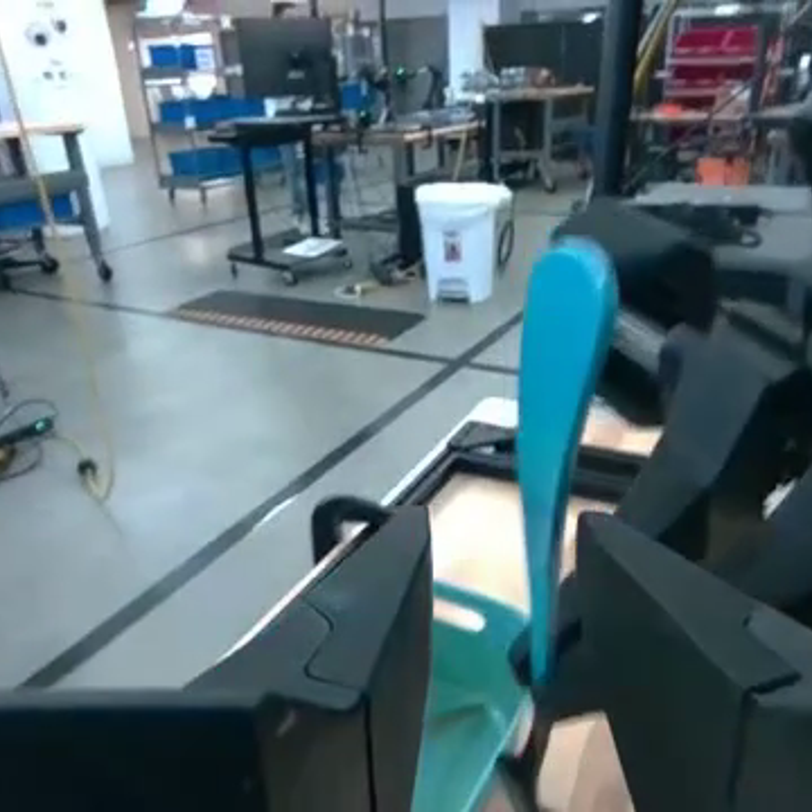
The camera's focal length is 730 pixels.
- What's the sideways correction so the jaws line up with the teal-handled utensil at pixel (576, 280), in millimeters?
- right: 11mm
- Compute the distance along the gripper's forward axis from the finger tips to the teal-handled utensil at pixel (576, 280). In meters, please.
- around 0.017m
